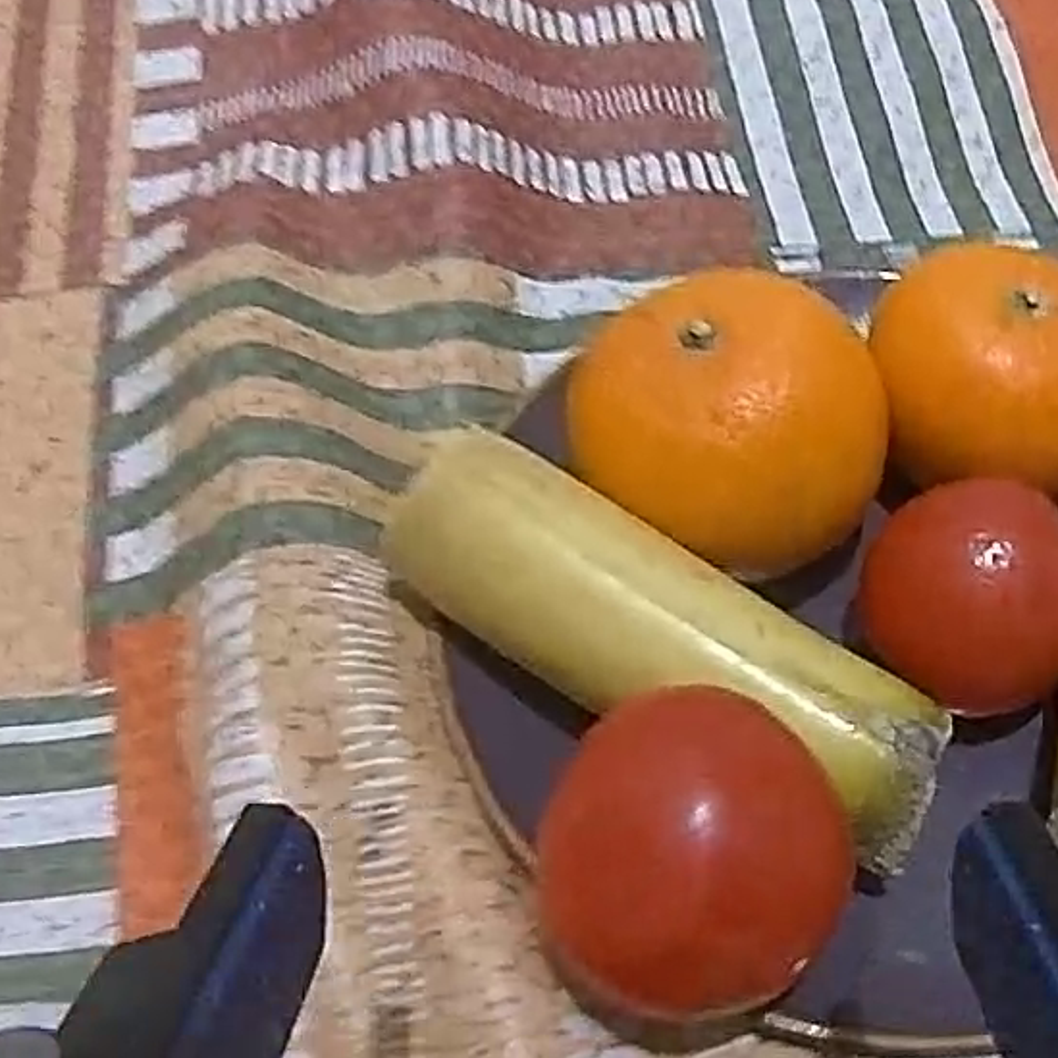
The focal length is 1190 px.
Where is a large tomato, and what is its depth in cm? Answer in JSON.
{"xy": [690, 839], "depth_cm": 16.0}
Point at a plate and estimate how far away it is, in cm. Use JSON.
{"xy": [883, 985], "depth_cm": 18.8}
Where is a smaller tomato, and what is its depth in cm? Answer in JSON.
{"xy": [979, 569], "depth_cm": 21.5}
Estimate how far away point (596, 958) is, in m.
0.162
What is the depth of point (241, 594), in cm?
22.7
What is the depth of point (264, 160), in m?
0.310
